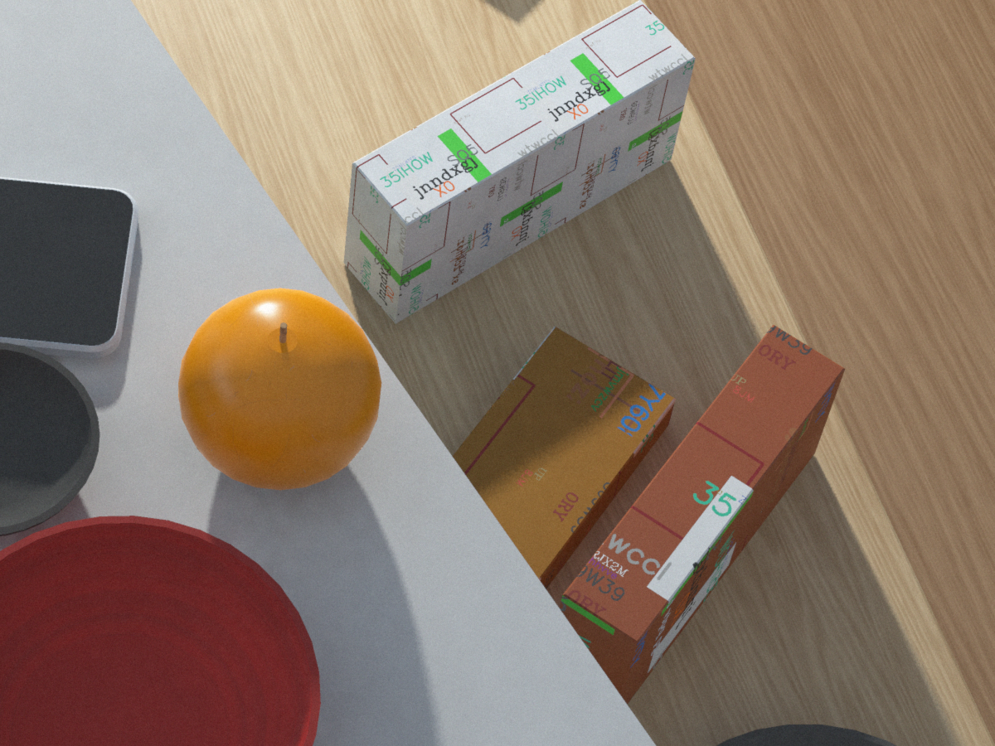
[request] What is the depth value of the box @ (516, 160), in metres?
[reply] 1.4 m
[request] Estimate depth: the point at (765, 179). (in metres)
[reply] 2.4 m
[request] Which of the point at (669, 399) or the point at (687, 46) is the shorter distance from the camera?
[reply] The point at (669, 399)
